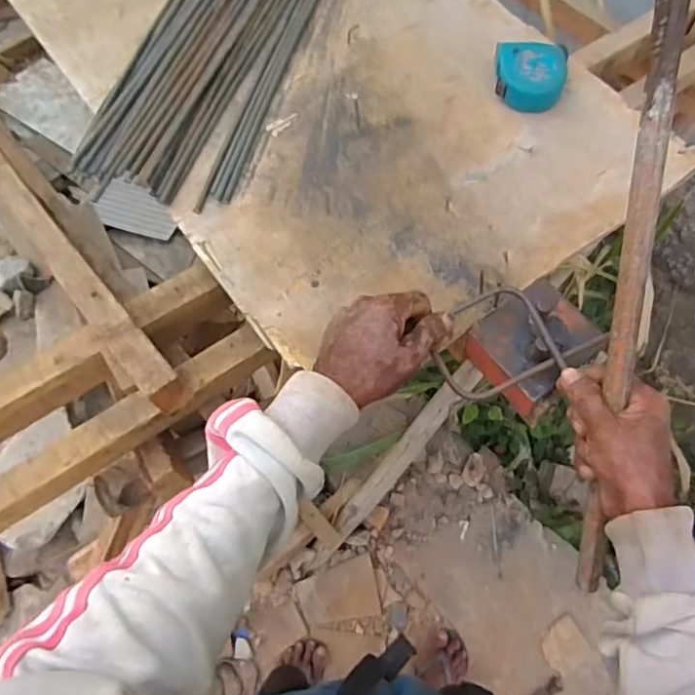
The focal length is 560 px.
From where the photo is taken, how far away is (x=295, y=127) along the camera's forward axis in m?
0.643

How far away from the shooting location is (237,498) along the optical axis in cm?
38.2

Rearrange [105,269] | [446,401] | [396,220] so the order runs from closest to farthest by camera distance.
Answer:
1. [396,220]
2. [105,269]
3. [446,401]

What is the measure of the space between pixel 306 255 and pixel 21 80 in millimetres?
2257

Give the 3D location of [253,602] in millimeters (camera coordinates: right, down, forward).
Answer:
(-206, 590, 1358)

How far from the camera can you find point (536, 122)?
611 millimetres

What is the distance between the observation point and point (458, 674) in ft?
4.108

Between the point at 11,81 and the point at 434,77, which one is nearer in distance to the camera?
the point at 434,77

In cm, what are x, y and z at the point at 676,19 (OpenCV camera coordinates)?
(21.1, -21.0, 32.5)

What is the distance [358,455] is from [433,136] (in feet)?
3.183

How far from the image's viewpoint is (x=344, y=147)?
0.625 metres

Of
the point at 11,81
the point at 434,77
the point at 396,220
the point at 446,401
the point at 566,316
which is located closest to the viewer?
the point at 566,316

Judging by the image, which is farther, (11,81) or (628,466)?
(11,81)

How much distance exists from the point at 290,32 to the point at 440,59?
0.634 ft

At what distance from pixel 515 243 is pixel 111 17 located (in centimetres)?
61.2

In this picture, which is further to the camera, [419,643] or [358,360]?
[419,643]

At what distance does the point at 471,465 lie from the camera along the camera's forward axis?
1.443 m

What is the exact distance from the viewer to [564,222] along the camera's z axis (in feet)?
1.824

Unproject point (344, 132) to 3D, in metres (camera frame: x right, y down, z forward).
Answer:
(0.000, -0.248, 0.634)

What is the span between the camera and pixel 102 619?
34.4 centimetres

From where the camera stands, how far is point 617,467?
1.305 ft

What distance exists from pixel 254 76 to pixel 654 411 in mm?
580

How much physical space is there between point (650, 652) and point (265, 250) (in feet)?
1.556
